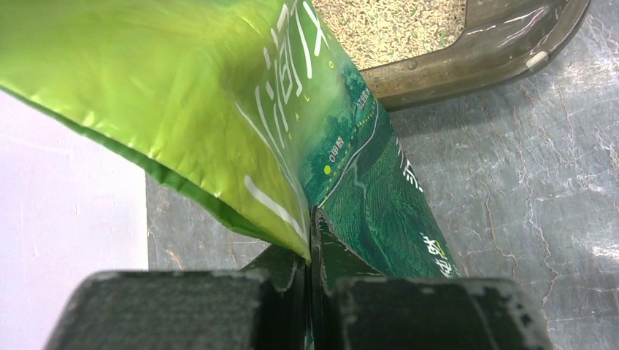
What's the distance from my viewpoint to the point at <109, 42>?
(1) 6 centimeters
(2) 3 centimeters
(1) 6 centimeters

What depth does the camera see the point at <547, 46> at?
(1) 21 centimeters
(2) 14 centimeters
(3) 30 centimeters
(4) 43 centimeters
(1) 21 centimeters

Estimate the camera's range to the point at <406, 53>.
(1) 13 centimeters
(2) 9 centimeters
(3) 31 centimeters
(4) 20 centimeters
(3) 31 centimeters

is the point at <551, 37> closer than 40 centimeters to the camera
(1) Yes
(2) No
(1) Yes

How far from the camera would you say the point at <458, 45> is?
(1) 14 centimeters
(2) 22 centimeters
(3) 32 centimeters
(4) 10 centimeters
(2) 22 centimeters

